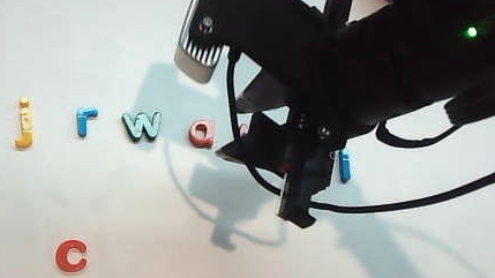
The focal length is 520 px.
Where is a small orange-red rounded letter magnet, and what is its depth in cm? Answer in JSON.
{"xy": [68, 246], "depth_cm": 39.9}
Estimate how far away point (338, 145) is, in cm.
31.4
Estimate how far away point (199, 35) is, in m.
0.276
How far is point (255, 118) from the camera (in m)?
0.315
